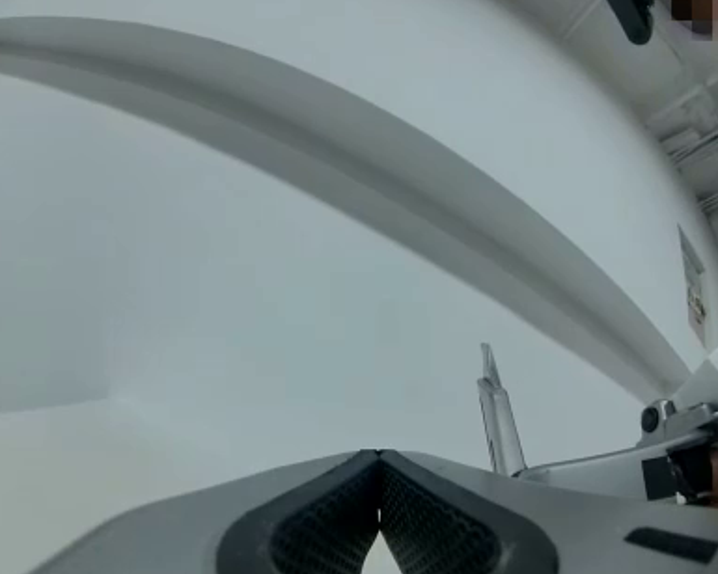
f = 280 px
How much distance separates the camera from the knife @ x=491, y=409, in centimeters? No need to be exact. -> 14
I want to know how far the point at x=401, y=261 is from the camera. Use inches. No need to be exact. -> 25
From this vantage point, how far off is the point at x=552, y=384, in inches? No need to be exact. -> 26
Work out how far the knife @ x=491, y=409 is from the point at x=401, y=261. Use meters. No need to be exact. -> 0.50
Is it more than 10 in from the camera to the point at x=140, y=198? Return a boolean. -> True
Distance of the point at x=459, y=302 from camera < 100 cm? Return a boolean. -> True
